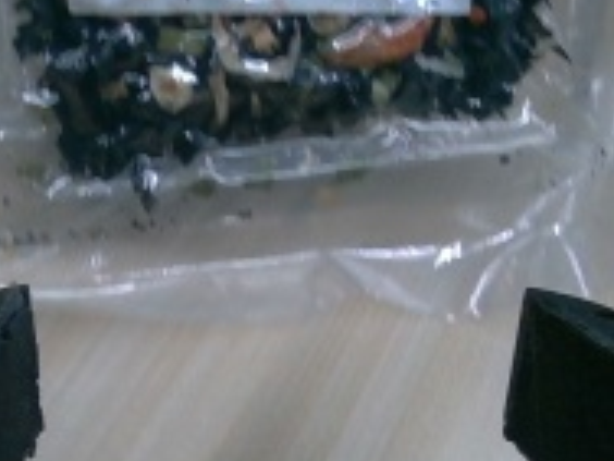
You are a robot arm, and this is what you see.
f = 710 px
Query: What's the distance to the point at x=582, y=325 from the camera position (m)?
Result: 0.089 m from the camera.
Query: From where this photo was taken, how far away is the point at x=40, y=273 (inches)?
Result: Depth: 6.9 in.
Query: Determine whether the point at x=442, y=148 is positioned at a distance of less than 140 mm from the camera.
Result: Nope
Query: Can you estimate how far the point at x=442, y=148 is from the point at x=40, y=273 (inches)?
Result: Just about 5.2 in.
